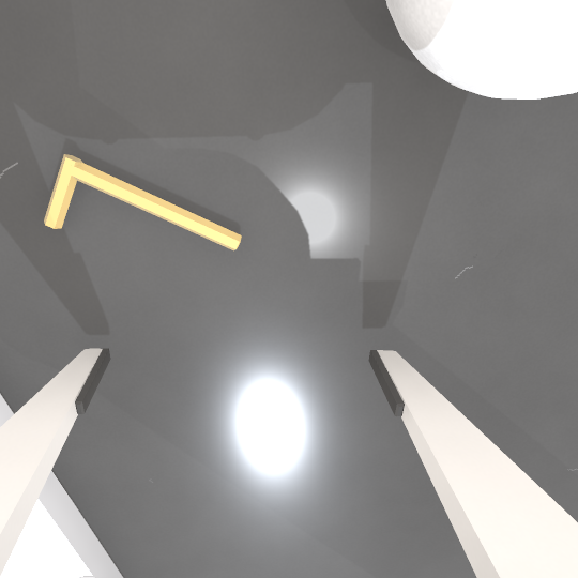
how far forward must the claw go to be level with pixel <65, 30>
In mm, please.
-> 7 mm
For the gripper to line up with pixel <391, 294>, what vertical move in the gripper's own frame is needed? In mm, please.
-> 17 mm up
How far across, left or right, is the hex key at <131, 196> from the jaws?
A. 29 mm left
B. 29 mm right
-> A
